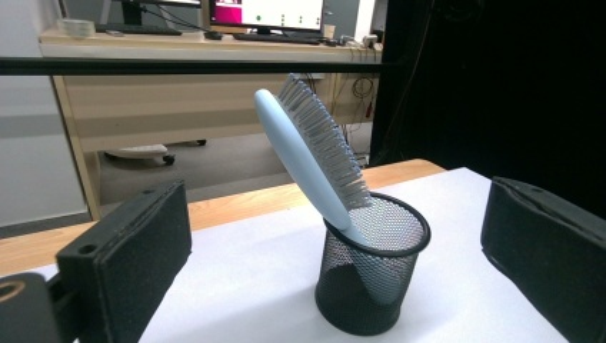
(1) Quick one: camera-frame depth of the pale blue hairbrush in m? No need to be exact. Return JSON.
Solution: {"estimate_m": 0.2}
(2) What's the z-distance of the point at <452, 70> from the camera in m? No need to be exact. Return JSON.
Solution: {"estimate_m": 1.4}
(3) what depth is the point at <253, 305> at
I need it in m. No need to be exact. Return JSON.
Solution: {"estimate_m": 0.3}
